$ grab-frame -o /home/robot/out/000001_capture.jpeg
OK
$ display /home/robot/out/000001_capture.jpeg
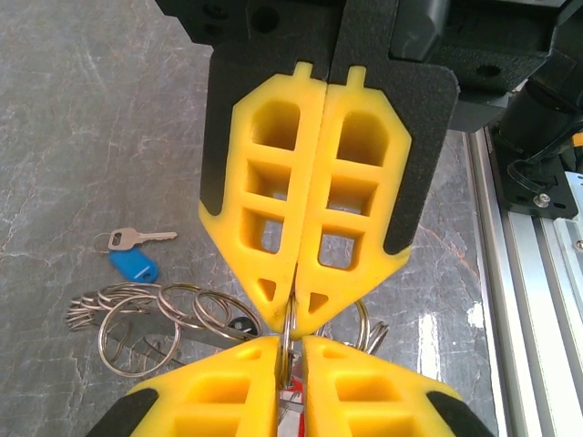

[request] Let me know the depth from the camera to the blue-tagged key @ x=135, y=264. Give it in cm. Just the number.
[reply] 27.7
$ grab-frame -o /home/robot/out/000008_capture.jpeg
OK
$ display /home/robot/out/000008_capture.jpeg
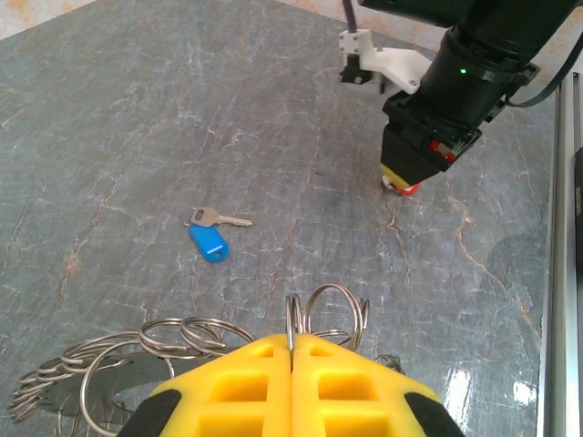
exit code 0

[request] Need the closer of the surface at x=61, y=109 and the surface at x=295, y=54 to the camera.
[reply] surface at x=61, y=109
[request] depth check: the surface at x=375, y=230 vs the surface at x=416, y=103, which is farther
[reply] surface at x=375, y=230
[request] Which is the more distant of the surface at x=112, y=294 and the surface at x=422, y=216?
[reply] surface at x=422, y=216
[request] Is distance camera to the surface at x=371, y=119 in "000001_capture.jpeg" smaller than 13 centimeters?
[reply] yes
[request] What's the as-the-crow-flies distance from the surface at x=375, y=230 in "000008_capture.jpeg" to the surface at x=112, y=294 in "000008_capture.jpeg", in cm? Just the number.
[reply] 22.9
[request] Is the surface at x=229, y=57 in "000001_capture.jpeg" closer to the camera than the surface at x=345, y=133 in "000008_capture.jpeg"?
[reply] yes
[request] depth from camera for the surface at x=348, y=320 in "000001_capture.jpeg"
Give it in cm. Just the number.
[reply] 26.6
